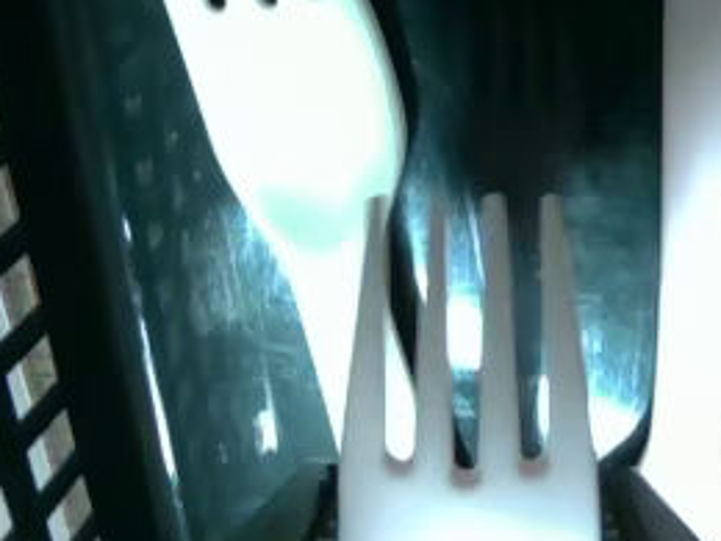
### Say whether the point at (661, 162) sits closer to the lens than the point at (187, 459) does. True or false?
True.

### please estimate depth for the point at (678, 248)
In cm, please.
11.7 centimetres.

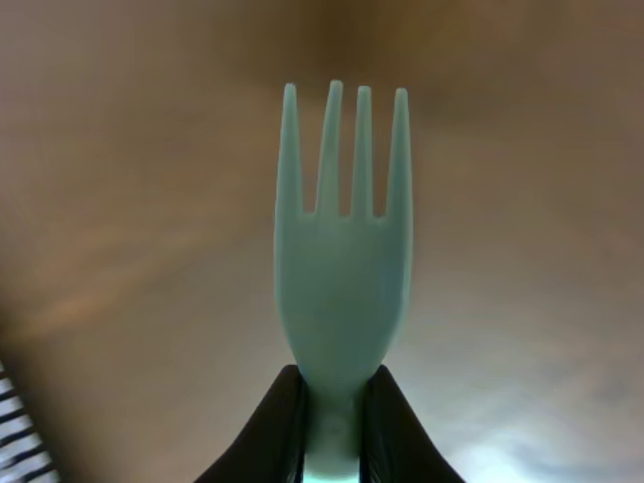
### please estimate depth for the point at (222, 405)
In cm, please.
26.3 centimetres.

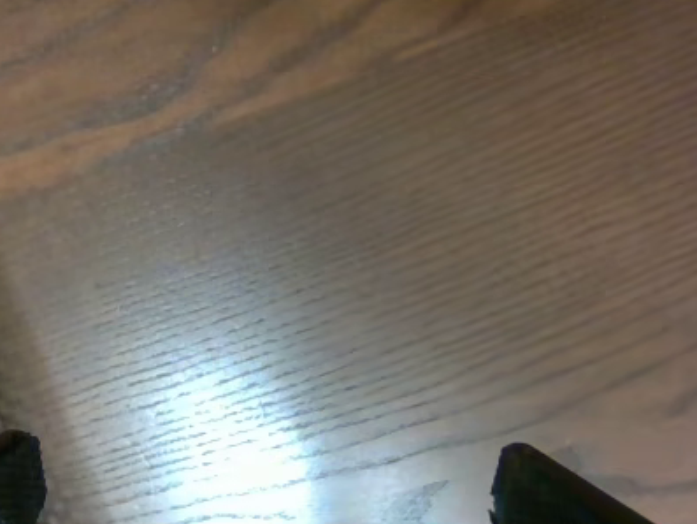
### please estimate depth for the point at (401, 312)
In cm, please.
24.7 centimetres.

